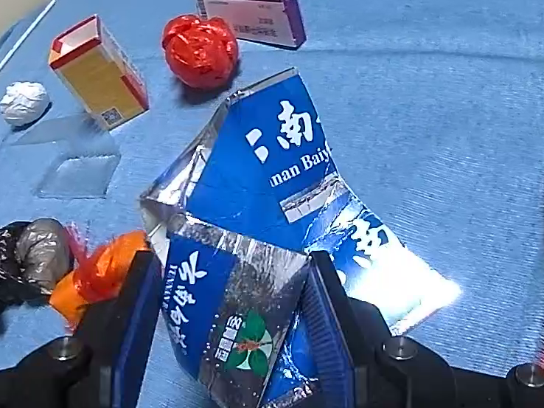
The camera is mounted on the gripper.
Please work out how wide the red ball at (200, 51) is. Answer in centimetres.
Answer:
Approximately 5.6 centimetres.
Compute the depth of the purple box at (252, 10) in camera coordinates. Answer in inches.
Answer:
The depth is 13.4 inches.
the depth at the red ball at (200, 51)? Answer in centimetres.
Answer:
It's about 32.0 centimetres away.
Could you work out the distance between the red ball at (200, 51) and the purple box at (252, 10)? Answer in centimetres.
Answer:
Around 5.7 centimetres.
